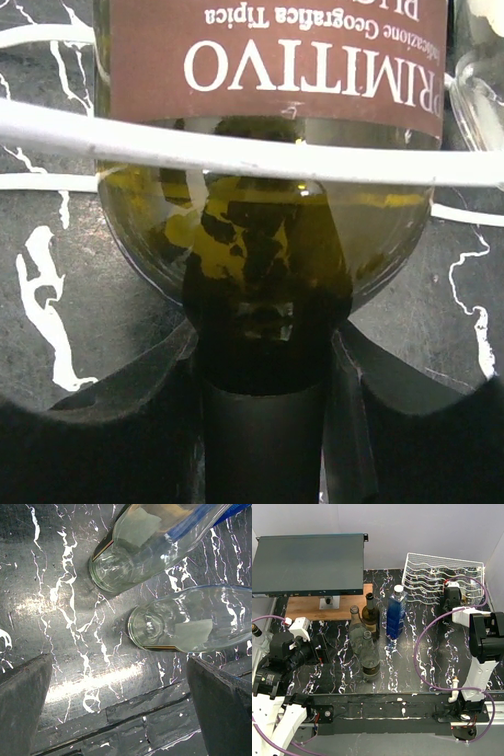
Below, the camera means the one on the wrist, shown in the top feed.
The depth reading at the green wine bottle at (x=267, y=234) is 3.4in.
